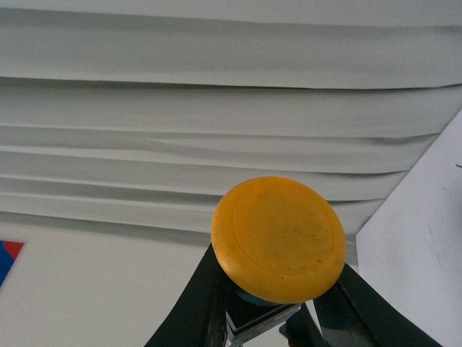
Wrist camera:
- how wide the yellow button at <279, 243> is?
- around 3.5cm
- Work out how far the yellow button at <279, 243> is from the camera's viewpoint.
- around 7.1cm
